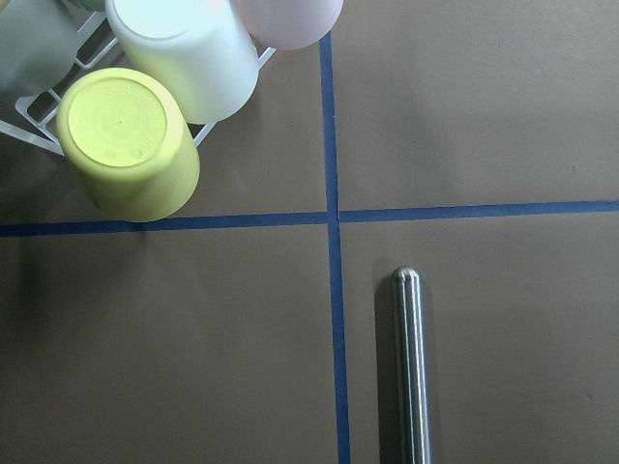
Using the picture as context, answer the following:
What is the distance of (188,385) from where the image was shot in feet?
1.189

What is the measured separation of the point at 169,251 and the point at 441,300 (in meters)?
0.226

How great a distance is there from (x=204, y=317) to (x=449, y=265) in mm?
205

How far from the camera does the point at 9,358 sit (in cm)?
35.9

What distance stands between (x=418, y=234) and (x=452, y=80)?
0.133 metres

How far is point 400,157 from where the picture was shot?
0.375 metres

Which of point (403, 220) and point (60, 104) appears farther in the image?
point (403, 220)

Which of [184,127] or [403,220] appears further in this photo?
[403,220]

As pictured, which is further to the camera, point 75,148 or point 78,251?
point 78,251

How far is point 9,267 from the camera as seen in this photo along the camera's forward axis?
1.187 feet

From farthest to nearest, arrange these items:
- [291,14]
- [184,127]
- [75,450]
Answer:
[75,450] > [291,14] > [184,127]

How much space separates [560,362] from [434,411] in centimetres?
11.3

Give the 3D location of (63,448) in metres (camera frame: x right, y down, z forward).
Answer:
(-0.197, 0.171, 0.357)

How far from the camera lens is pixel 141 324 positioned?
1.192 feet

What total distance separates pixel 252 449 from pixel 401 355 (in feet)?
0.465

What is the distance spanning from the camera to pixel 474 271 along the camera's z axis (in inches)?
14.68

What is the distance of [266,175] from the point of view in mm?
371

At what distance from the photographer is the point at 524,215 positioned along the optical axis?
37.6cm

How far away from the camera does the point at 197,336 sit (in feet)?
1.194

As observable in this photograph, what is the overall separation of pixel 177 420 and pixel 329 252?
0.598ft

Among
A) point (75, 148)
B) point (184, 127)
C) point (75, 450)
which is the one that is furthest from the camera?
point (75, 450)

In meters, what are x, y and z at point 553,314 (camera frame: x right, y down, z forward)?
(0.202, 0.067, 0.373)

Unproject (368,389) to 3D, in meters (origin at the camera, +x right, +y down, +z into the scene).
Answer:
(0.047, 0.126, 0.366)
